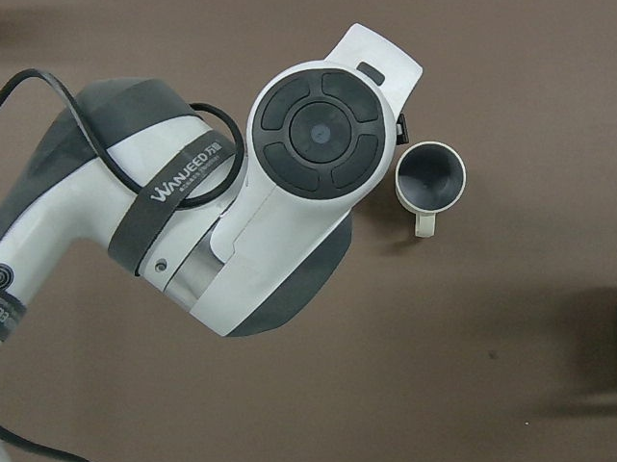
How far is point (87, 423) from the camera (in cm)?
81.4
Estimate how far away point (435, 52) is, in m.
0.877
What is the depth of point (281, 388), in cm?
83.4
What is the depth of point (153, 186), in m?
0.362
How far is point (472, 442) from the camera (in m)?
0.817
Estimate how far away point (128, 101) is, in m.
0.369
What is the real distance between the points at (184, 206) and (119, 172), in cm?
3.9
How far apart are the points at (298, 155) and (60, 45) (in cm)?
68.5
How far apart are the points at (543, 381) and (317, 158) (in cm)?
61.2
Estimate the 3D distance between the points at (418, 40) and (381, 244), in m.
0.276
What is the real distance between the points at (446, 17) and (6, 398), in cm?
74.0
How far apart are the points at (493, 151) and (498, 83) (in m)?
0.092
